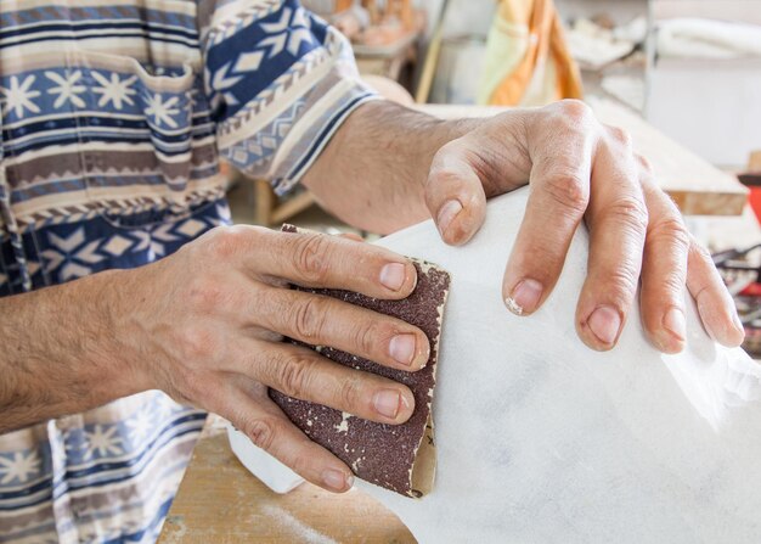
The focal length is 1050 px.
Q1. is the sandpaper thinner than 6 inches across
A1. yes

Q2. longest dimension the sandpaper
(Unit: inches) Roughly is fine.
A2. 5 inches

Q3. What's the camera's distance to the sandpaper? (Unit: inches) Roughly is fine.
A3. 22 inches

